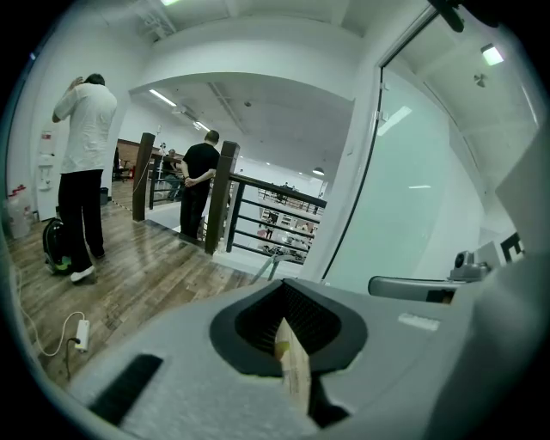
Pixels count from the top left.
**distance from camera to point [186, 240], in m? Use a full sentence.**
The estimated depth of point [186, 240] from the camera is 1.523 m.

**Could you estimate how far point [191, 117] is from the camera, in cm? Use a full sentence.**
Seen from the camera, point [191, 117] lies at a depth of 370.4 cm.

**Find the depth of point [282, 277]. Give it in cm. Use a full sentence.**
From where the picture was taken, point [282, 277] is about 135.8 cm away.

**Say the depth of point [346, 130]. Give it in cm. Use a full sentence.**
The distance between the lens and point [346, 130] is 355.6 cm.

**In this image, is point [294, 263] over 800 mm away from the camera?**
Yes

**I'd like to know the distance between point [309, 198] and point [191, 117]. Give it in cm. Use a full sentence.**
The Euclidean distance from point [309, 198] to point [191, 117] measures 578.0 cm.

